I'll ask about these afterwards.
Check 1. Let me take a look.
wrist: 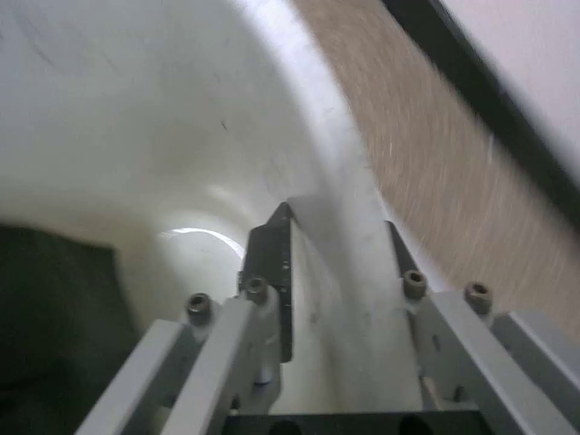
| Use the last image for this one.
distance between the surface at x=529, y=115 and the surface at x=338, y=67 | 241mm |
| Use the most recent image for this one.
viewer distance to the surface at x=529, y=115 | 356mm |
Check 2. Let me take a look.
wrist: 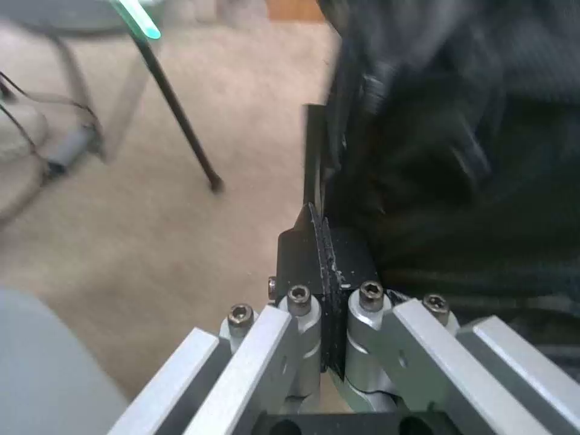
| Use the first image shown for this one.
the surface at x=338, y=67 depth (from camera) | 407mm |
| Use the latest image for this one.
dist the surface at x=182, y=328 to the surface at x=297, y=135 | 497mm |
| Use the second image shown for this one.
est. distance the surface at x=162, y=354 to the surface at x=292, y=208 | 326mm |
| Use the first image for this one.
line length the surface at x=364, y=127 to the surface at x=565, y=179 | 251mm |
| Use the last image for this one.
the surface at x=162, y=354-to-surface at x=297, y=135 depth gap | 373mm |
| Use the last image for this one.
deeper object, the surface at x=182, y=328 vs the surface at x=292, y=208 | the surface at x=292, y=208 |
